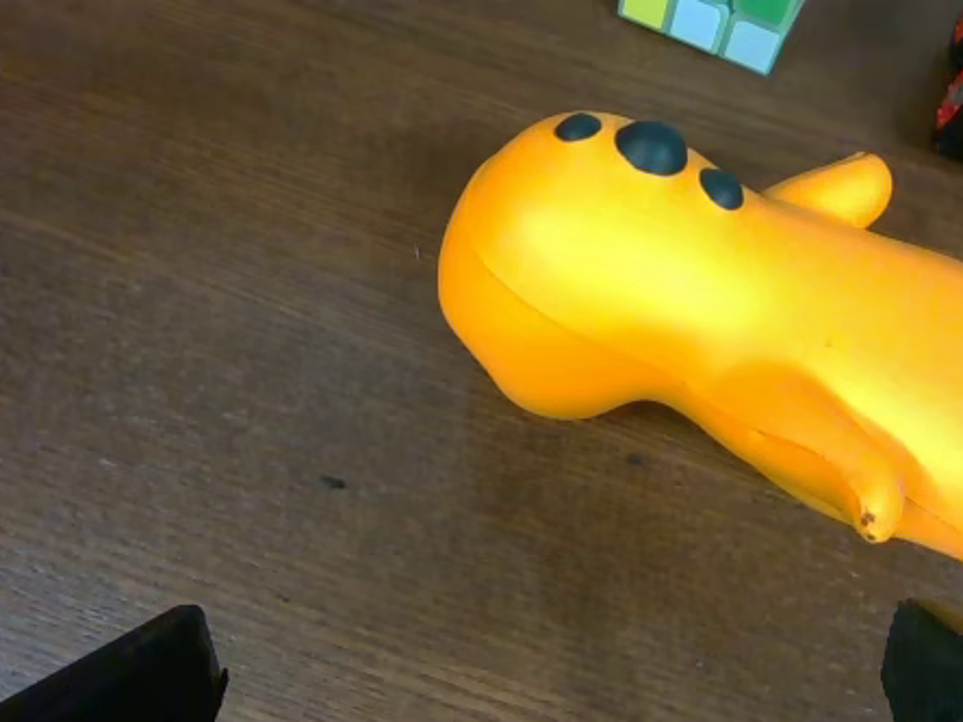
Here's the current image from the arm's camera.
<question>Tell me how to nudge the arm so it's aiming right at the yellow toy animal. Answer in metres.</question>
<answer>0.060 metres to the right and 0.019 metres up, then it's aligned.</answer>
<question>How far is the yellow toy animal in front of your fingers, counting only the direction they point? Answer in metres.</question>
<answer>Around 0.046 metres to go.</answer>
